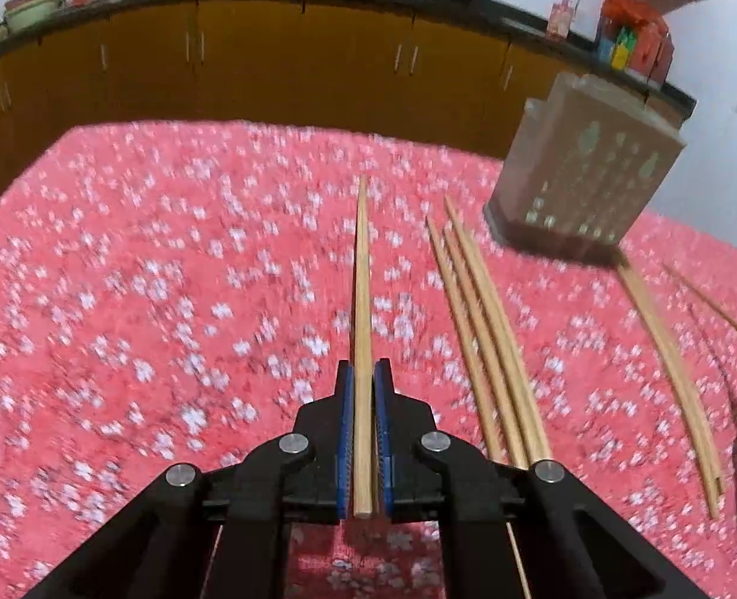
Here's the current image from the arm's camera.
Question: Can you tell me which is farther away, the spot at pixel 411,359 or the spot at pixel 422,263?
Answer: spot at pixel 422,263

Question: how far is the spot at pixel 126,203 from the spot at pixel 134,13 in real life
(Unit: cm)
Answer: 125.8

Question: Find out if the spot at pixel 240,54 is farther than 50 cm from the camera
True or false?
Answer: true

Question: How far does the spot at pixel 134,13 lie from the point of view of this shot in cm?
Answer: 79.4

